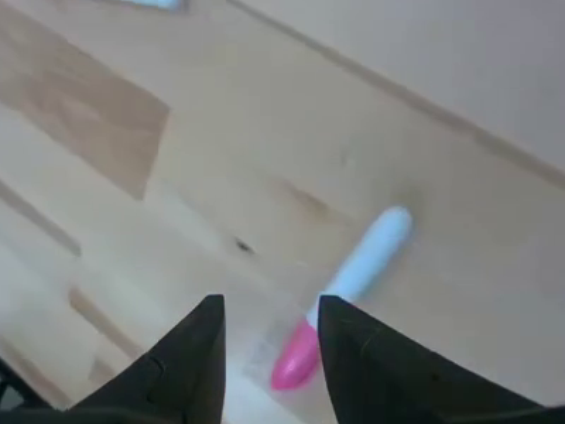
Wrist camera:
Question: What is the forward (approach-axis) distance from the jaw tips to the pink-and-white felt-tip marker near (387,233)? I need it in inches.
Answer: 1.3 in

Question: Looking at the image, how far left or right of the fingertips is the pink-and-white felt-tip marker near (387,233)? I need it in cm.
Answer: Right: 3.8 cm

